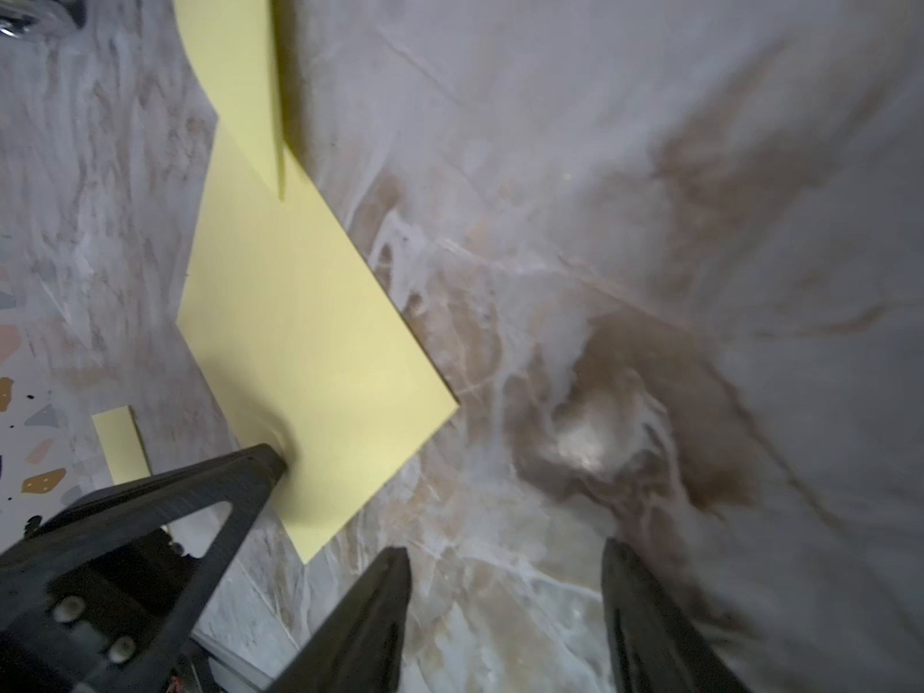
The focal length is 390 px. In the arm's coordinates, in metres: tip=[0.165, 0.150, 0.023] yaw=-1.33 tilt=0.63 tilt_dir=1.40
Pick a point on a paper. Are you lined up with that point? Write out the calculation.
Paper: at (117, 431)
Spot straight below the gripper: (539, 531)
Error right in the picture ≈ -0.413 m
Error up in the picture ≈ -0.076 m, ignoring height (the point only appears above the landing spot because of the viewpoint)
Picture right, in the arm's axes = (cos(yaw), sin(yaw)) = (cos(-1.33), sin(-1.33)) = (0.238, -0.971)
Picture up, in the arm's axes = (-sin(yaw), cos(yaw)) = (0.971, 0.238)
Move = error right · picture right + error up · picture up = -0.413 · (0.238, -0.971) + (-0.076) · (0.971, 0.238) = (-0.172, 0.383) m
Target = tip + move = (0.165, 0.150) + (-0.172, 0.383) = (-0.007, 0.533) m
Length of the move = √((-0.172)² + 0.383²) = 0.420 m
Lined up (within 0.02 m)? 0.420 ≥ 0.02, so no
